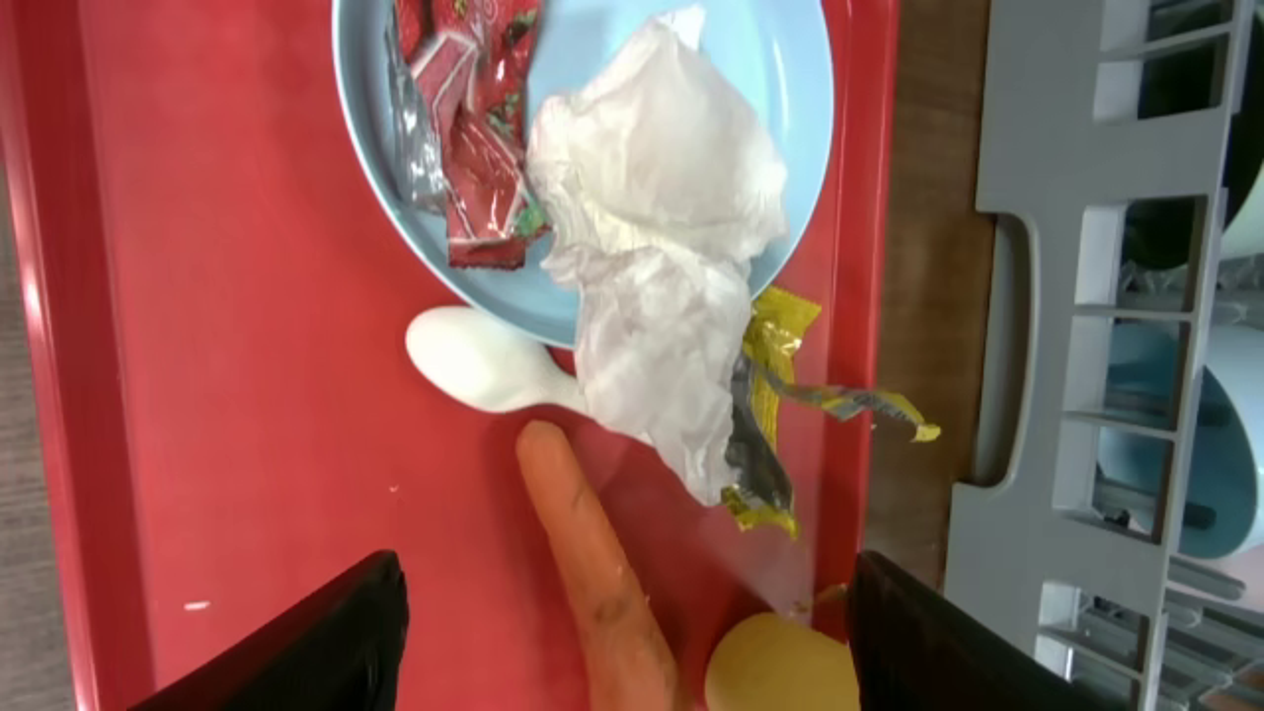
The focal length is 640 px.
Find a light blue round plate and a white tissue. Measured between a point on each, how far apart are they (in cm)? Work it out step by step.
Light blue round plate: pixel (765, 40), depth ≈ 25.6 cm
White tissue: pixel (656, 168), depth ≈ 19.8 cm
Offset in the image plane ≈ 8.3 cm
Depth offset = 25.6 - 19.8 = 5.8 cm
Straight-line distance = √(offset in the image plane² + depth offset²) = √(8.3² + 5.8²) = 10.1 cm
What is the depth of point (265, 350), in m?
0.20
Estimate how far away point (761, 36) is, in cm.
25.5
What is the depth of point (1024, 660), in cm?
6.4
